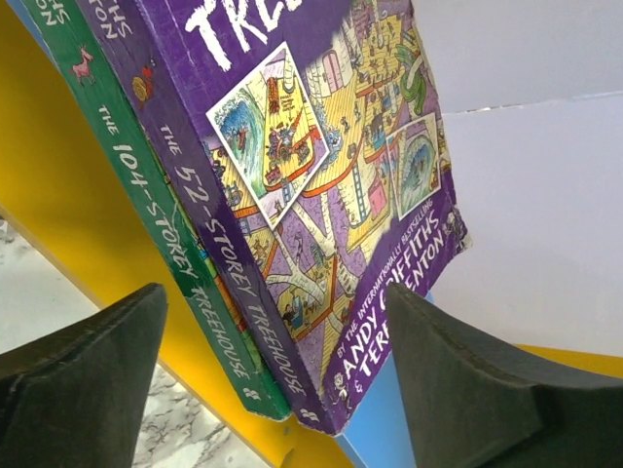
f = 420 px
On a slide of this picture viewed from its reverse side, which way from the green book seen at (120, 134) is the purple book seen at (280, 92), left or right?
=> Left.
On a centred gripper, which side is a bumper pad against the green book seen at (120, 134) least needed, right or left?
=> Right.
